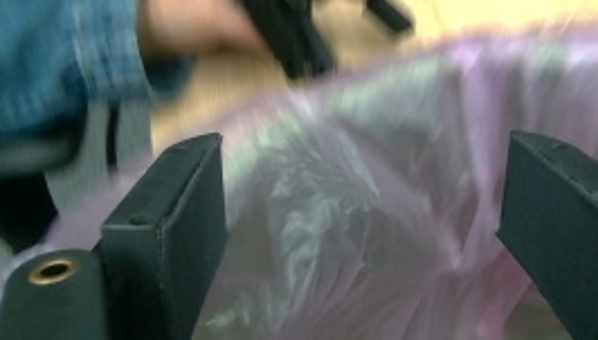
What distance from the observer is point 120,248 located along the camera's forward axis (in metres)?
0.069

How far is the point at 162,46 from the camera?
359mm

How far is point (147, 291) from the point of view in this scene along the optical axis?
70 mm

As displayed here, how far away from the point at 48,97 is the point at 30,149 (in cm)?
4.1

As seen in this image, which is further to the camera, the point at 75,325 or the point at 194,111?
the point at 194,111

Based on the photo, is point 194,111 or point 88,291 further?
point 194,111

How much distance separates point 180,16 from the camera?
34.2 centimetres

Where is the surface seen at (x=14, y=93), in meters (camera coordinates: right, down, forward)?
(-0.200, -0.054, 0.348)

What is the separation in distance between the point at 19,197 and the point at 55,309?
39.2cm

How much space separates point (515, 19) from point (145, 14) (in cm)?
29.0

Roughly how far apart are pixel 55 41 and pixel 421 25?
0.278 m

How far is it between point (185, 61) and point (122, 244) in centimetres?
33.5

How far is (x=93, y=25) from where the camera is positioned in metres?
0.340

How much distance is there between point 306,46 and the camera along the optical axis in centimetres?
31.3

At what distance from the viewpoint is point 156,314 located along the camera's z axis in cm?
7.1

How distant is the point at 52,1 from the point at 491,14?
1.103ft

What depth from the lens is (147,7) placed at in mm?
342

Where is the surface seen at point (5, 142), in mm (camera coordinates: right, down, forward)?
(-214, -20, 365)

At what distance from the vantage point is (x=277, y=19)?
30.5 cm

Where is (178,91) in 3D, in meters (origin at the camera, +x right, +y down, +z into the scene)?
(-0.093, -0.062, 0.381)
